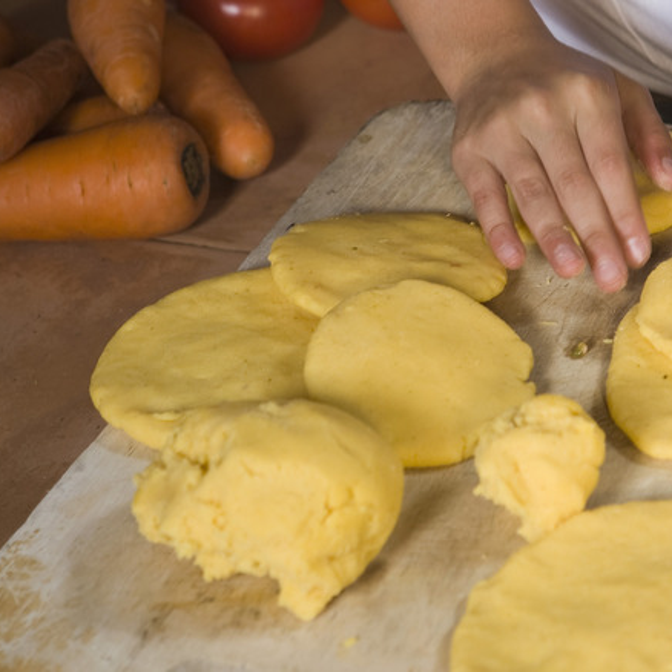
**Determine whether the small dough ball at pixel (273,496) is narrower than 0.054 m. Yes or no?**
No

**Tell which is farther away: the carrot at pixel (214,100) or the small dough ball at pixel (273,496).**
The carrot

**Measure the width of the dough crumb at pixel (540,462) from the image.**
0.07 m

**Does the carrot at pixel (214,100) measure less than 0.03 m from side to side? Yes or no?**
No

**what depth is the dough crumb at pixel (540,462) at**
0.90 m

